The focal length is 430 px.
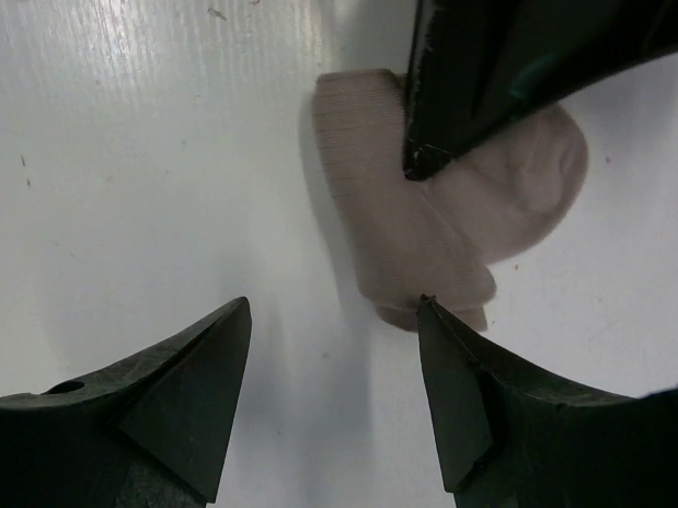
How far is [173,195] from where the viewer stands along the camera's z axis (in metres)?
0.17

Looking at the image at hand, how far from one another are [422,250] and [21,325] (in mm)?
160

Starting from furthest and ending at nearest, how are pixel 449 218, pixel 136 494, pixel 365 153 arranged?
pixel 449 218, pixel 365 153, pixel 136 494

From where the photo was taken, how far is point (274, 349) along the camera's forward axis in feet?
0.64

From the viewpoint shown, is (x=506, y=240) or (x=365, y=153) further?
(x=506, y=240)

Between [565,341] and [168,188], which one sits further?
[565,341]

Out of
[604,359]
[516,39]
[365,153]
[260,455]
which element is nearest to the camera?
[516,39]

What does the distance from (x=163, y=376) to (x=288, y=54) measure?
130 mm

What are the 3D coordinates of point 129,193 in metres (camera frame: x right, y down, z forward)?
(-0.080, -0.023, 0.167)

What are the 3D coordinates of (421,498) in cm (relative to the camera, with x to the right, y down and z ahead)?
(4.5, 13.4, 23.4)

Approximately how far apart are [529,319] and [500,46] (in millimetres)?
141

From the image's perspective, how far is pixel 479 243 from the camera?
0.19 m

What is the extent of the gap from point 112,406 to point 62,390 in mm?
17

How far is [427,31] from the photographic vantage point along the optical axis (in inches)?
4.74

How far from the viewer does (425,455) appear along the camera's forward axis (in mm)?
227

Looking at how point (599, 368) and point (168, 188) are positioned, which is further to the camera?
point (599, 368)

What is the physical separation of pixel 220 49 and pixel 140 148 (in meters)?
0.05

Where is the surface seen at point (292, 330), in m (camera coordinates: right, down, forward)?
(-0.021, 0.034, 0.194)

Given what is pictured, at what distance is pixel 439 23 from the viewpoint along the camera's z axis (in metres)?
0.12

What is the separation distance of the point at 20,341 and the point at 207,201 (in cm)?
9.3

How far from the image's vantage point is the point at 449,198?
0.18m

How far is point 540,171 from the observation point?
0.581ft

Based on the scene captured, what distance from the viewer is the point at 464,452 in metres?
0.09
